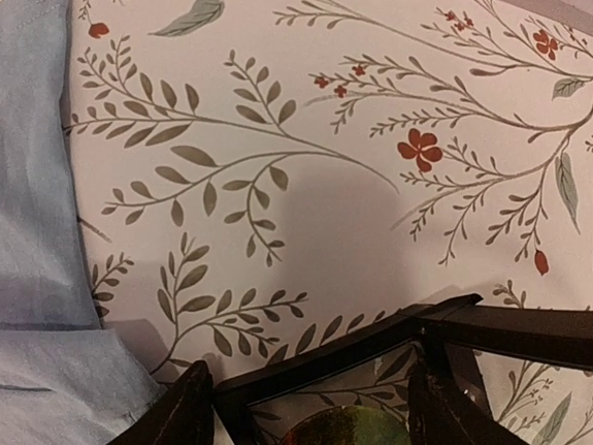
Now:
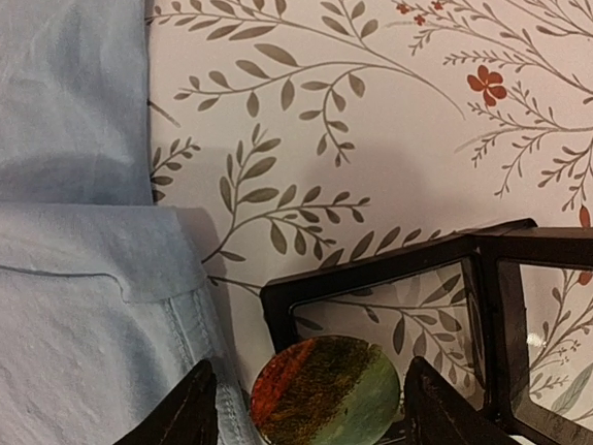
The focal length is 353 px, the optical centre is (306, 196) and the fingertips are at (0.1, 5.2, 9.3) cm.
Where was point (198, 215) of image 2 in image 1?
[143, 326]
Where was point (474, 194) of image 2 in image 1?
[417, 268]
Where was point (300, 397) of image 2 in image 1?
out of view
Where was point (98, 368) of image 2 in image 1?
out of view
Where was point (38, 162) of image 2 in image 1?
out of view
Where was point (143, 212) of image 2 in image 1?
[88, 338]
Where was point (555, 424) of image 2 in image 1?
out of view
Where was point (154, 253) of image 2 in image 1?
[105, 376]
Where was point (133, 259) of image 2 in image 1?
[88, 384]
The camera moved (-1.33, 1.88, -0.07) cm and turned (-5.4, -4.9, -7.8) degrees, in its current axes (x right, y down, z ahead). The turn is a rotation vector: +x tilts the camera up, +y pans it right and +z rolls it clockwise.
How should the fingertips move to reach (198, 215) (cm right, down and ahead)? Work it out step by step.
In image 1: (143, 326)
Lens distortion: too large to triangulate
Depth ≈ 10.3 cm
Right of the camera ≈ -3.3 cm
Down from the camera ≈ 0.6 cm
From the fingertips = (right, down, depth) - fingertips = (-3.3, 0.6, 10.3) - (0.1, 5.2, 9.3) = (-3.4, -4.6, 1.0) cm
Between the fingers? no
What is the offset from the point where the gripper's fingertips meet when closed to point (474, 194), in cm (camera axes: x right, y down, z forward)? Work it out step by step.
In image 1: (417, 268)
Lens distortion: too large to triangulate
Depth ≈ 10.6 cm
Right of the camera ≈ 5.5 cm
Down from the camera ≈ 0.0 cm
From the fingertips = (right, down, depth) - fingertips = (5.5, 0.0, 10.6) - (0.1, 5.2, 9.3) = (5.4, -5.2, 1.3) cm
Between the fingers? no
